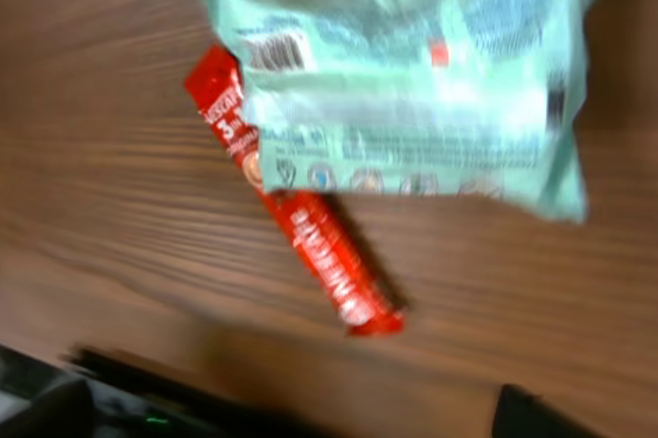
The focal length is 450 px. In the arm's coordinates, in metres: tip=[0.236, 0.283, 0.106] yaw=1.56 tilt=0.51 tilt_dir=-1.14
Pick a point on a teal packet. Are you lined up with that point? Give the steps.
Teal packet: at (417, 84)
Where the gripper would land: (431, 168)
Error right in the picture ≈ -0.003 m
Error up in the picture ≈ 0.042 m
Picture right, in the arm's axes = (cos(yaw), sin(yaw)) = (cos(1.56), sin(1.56)) = (0.011, 1.000)
Picture up, in the arm's axes = (-sin(yaw), cos(yaw)) = (-1.000, 0.011)
Move = error right × picture right + error up × picture up = -0.003 × (0.011, 1.000) + 0.042 × (-1.000, 0.011) = (-0.042, -0.003) m
New position = tip + move = (0.236, 0.283) + (-0.042, -0.003) = (0.194, 0.280) m
Length of the move = √((-0.042)² + (-0.003)²) = 0.042 m
Lined up (within 0.02 m)? 0.042 ≥ 0.02, so no
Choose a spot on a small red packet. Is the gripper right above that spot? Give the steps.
Small red packet: at (299, 209)
Where the gripper would land: (431, 168)
Error right in the picture ≈ -0.054 m
Error up in the picture ≈ -0.030 m
Picture right, in the arm's axes = (cos(yaw), sin(yaw)) = (cos(1.56), sin(1.56)) = (0.011, 1.000)
Picture up, in the arm's axes = (-sin(yaw), cos(yaw)) = (-1.000, 0.011)
Move = error right × picture right + error up × picture up = -0.054 × (0.011, 1.000) + (-0.030) × (-1.000, 0.011) = (0.029, -0.054) m
New position = tip + move = (0.236, 0.283) + (0.029, -0.054) = (0.265, 0.229) m
Length of the move = √(0.029² + (-0.054)²) = 0.061 m
Lined up (within 0.02 m)? 0.061 ≥ 0.02, so no
